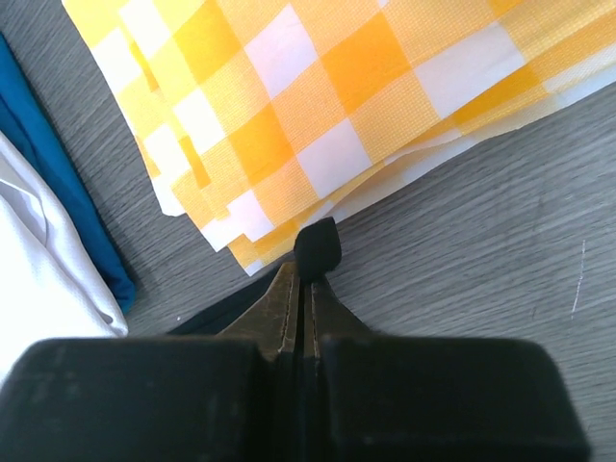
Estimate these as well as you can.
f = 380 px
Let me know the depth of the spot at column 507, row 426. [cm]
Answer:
3.0 cm
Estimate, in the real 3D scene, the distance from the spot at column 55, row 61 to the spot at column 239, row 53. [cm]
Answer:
12.4 cm
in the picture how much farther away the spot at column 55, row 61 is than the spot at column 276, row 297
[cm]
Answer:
9.7 cm
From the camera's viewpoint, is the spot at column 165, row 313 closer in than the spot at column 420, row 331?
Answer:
No
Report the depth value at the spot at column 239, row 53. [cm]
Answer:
14.9 cm
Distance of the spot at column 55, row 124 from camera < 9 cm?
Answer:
No
